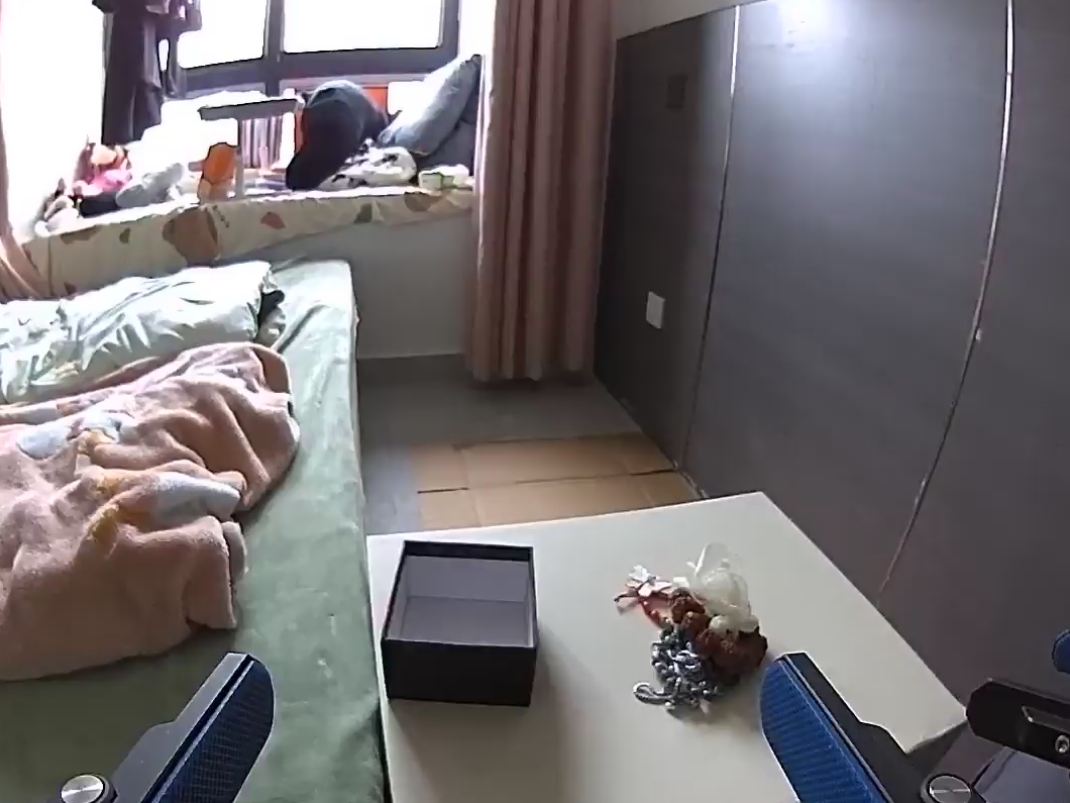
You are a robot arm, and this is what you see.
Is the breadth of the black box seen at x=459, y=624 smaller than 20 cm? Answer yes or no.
Yes
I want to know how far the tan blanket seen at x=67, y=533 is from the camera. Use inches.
16.1 in or so.
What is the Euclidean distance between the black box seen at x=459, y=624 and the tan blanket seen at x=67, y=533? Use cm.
Just about 33.1 cm.
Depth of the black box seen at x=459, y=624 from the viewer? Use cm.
Maybe 43.5 cm.
